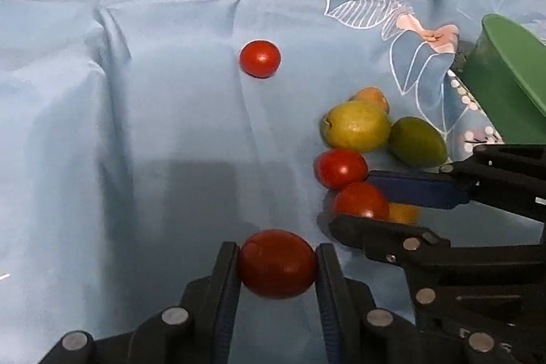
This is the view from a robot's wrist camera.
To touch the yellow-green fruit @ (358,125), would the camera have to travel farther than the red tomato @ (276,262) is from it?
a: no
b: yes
b
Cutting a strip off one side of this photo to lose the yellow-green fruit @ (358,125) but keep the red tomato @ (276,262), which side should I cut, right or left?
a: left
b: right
b
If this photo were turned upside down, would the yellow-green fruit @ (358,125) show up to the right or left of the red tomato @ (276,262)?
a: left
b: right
a
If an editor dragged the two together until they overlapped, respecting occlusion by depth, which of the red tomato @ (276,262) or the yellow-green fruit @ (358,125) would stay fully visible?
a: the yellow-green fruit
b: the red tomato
b
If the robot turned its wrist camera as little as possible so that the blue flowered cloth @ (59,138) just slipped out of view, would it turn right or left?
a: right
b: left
a
